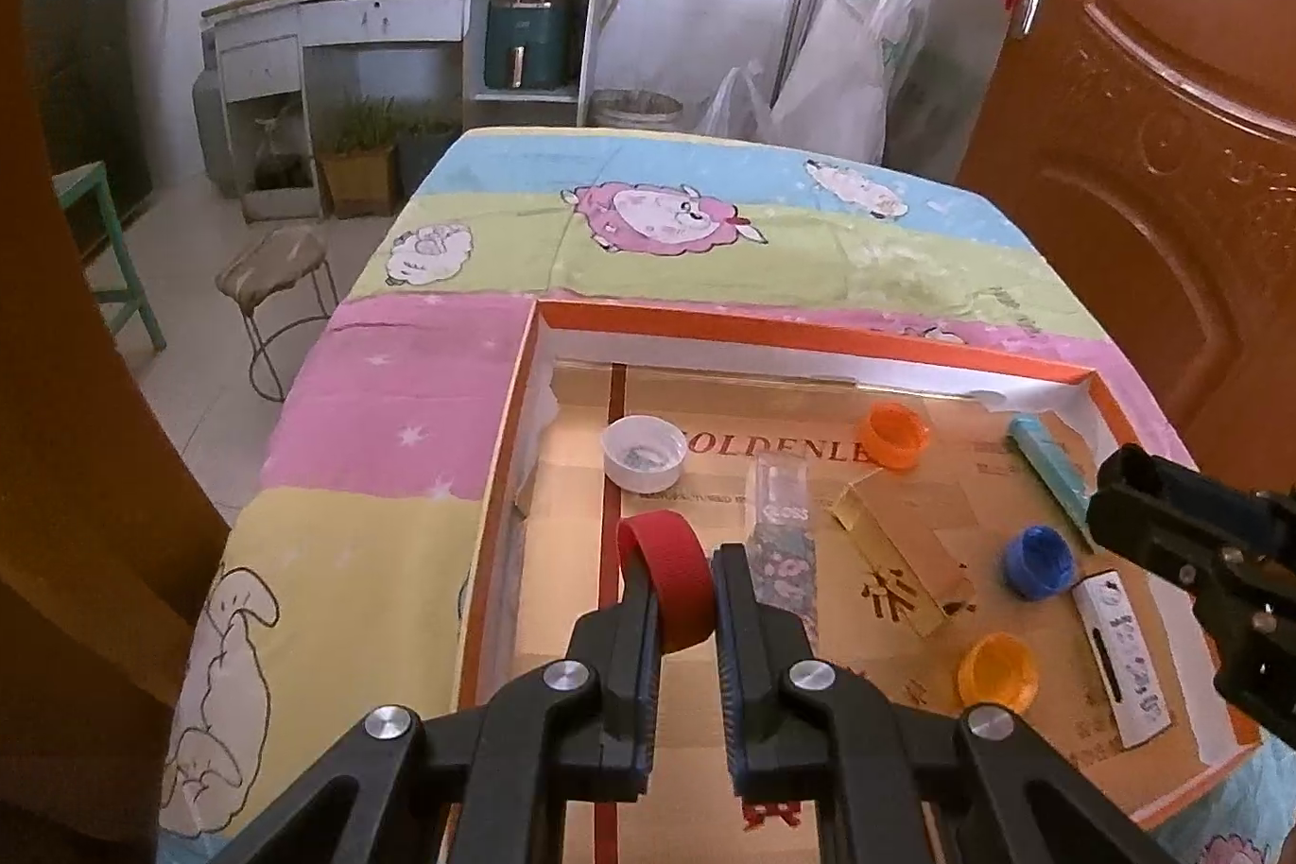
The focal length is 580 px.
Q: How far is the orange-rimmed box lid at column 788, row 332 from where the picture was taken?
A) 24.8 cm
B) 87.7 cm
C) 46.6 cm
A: A) 24.8 cm
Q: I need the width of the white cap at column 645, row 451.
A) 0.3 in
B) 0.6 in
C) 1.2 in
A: C) 1.2 in
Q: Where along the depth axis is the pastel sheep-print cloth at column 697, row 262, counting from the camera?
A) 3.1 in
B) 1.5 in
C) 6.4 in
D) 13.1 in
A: D) 13.1 in
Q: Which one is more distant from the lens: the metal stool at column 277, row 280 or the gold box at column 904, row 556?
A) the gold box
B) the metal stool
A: B) the metal stool
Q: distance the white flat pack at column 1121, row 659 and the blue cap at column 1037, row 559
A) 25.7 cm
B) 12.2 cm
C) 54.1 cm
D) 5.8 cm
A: D) 5.8 cm
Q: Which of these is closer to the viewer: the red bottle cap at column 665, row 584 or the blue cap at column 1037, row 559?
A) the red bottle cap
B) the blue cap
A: A) the red bottle cap
